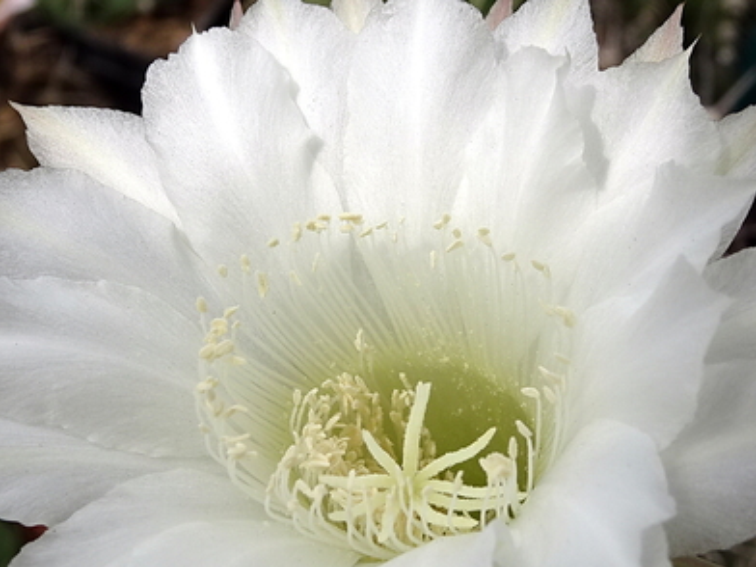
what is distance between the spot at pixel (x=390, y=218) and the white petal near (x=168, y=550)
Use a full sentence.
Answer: Between the spot at pixel (x=390, y=218) and the white petal near (x=168, y=550), the distance is 1.8 inches.
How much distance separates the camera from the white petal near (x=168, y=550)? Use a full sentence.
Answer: In this image, the depth of the white petal near (x=168, y=550) is roughly 6.2 inches.
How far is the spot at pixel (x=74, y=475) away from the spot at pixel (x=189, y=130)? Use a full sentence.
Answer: The spot at pixel (x=74, y=475) and the spot at pixel (x=189, y=130) sit about 1.5 inches from each other.
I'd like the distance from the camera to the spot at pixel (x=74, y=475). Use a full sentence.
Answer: The camera is separated from the spot at pixel (x=74, y=475) by 6.5 inches.
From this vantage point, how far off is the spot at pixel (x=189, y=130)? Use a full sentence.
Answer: The spot at pixel (x=189, y=130) is at a depth of 6.9 inches.
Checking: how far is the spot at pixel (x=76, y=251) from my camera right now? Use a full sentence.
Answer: The camera is separated from the spot at pixel (x=76, y=251) by 6.8 inches.
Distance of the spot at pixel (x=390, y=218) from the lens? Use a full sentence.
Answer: By my estimate, the spot at pixel (x=390, y=218) is 7.1 inches from the camera.
